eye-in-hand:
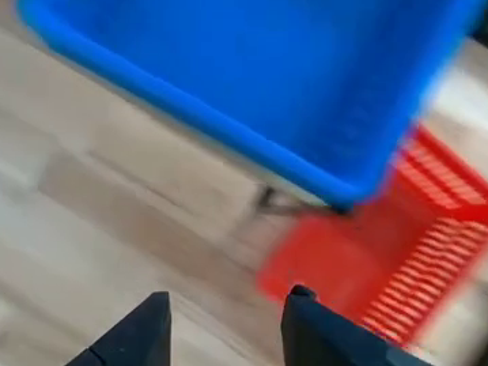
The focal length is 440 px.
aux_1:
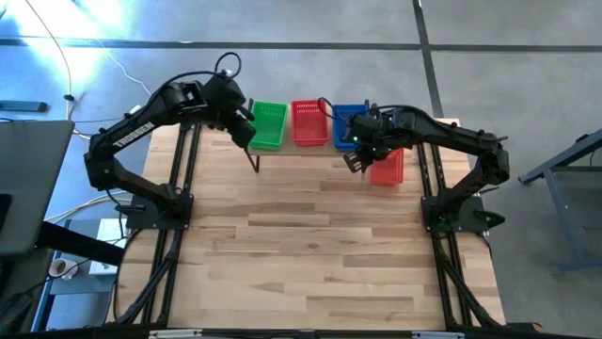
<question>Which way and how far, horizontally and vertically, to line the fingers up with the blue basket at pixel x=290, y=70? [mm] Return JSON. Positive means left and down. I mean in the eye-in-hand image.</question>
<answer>{"left_mm": -32, "down_mm": -56}</answer>
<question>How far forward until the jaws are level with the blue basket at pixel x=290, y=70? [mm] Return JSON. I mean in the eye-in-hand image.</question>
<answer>{"result_mm": 100}</answer>
